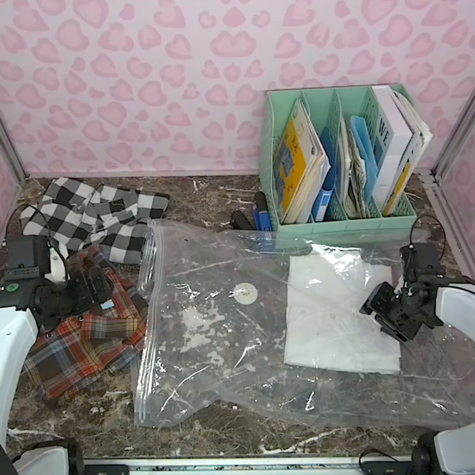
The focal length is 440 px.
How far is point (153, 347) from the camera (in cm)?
80.2
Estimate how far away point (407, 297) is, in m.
0.77
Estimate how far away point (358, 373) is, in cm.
87.8
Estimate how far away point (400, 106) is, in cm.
99.2
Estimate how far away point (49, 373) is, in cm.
86.0
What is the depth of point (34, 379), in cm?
85.3
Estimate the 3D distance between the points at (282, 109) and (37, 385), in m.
0.81
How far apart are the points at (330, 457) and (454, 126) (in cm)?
87.0
